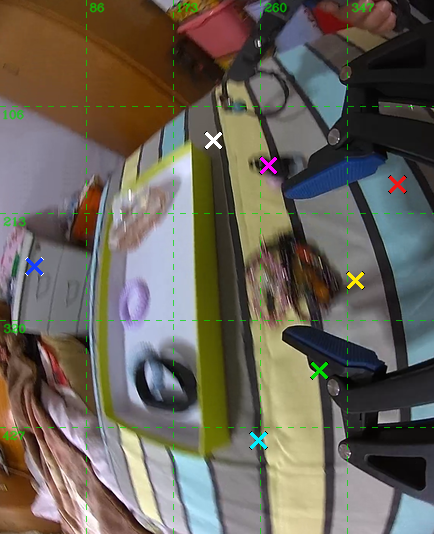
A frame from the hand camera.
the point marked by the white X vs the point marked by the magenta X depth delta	84mm
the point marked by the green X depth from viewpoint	81mm
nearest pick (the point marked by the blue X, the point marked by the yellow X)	The point marked by the yellow X
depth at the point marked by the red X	120mm
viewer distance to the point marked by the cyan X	138mm
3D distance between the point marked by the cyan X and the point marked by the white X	294mm
